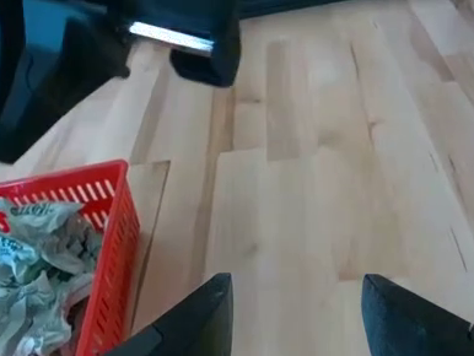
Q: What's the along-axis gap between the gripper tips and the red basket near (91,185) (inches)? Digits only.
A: 7.0
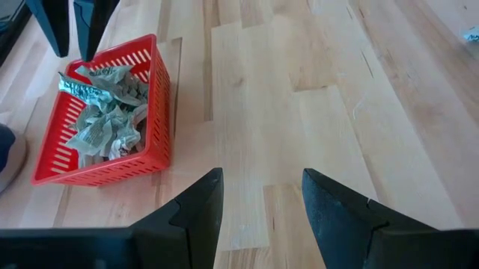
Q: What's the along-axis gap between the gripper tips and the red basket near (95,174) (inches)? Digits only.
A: 3.5
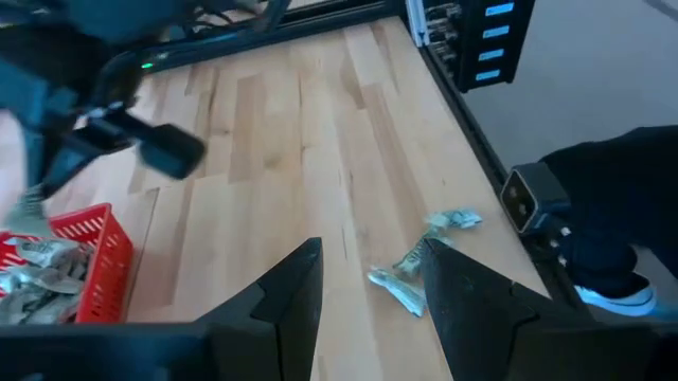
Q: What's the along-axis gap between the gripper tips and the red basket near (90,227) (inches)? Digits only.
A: 8.1
